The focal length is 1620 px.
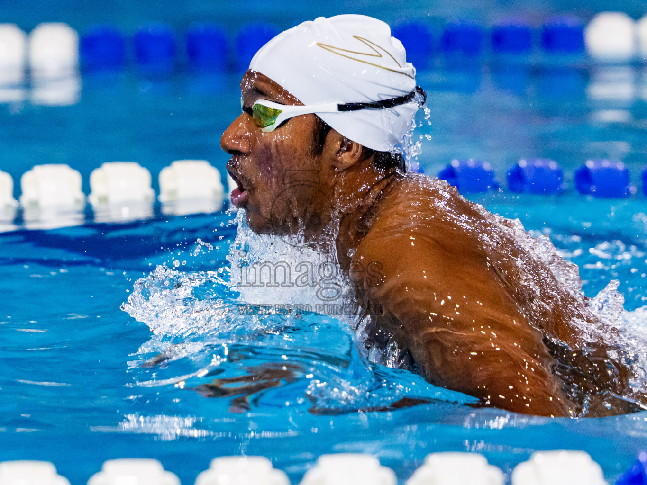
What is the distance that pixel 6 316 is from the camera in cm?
544

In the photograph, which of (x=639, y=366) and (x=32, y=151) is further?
(x=32, y=151)

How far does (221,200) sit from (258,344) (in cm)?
444

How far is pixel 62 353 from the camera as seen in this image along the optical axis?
4740 mm

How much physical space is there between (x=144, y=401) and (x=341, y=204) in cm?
73

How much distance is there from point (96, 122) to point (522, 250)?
8.09 m

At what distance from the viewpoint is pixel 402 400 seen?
3.78 meters

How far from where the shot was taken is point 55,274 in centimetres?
630

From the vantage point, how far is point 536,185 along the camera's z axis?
888 centimetres

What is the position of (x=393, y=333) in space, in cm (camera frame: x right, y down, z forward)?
(15, 20, 356)

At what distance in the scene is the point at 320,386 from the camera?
3.81 meters

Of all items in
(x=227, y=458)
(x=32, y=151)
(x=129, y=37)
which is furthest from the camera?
(x=129, y=37)

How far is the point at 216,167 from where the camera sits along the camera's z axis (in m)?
10.0

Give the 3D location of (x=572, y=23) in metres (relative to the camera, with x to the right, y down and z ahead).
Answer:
(2.53, -2.23, 16.43)

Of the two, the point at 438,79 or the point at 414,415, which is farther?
the point at 438,79

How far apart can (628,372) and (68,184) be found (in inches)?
190

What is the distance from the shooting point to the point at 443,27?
16354mm

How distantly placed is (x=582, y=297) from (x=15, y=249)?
9.92 feet

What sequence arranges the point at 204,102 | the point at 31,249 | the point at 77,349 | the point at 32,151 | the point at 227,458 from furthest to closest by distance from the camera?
the point at 204,102 > the point at 32,151 > the point at 31,249 > the point at 77,349 > the point at 227,458

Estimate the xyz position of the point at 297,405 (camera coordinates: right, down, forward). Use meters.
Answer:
(-0.06, 0.38, 3.75)

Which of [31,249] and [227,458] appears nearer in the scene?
[227,458]

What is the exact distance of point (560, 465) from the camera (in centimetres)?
305

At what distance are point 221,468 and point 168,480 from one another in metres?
0.10
